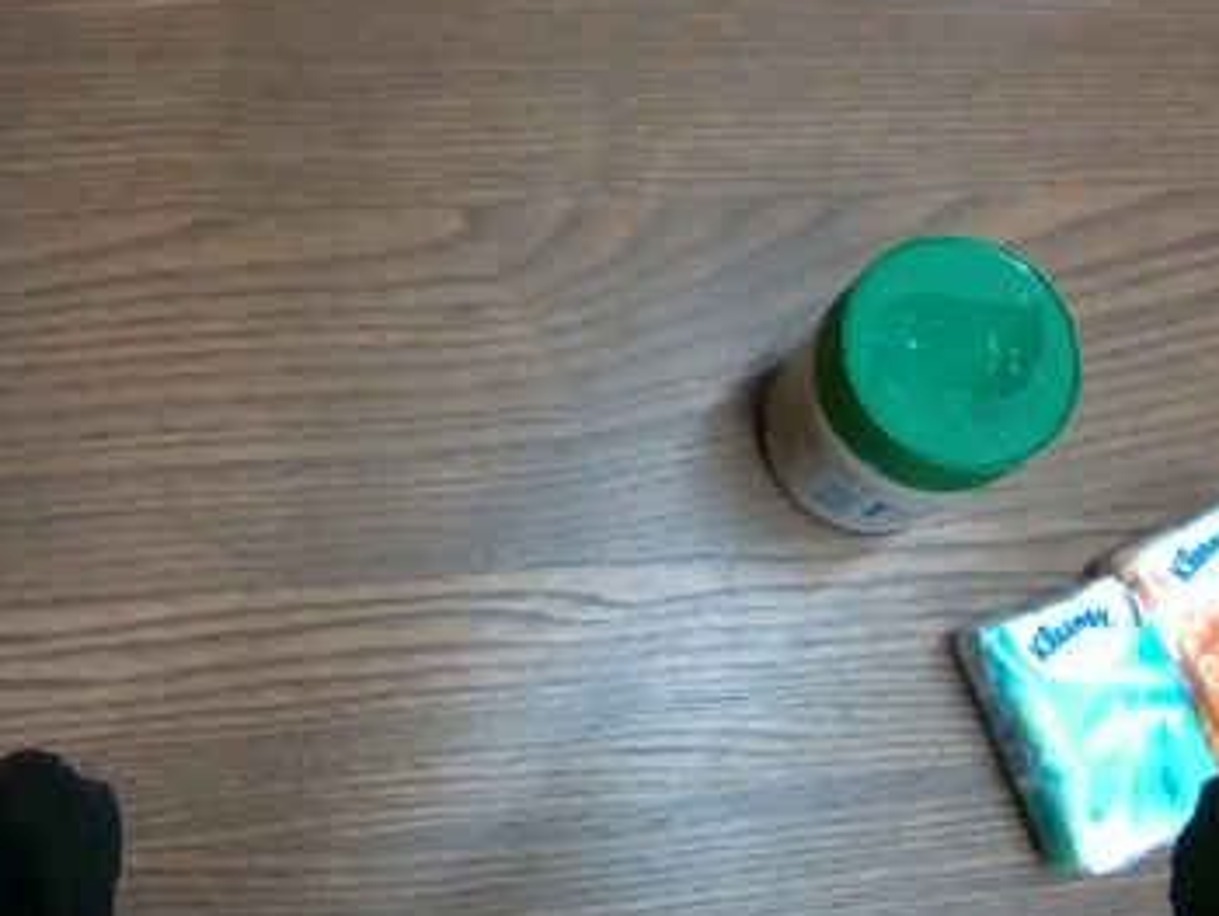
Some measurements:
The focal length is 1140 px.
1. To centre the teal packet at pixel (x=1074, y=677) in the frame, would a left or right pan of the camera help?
Right
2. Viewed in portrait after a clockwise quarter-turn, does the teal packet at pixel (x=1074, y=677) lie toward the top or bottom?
Bottom
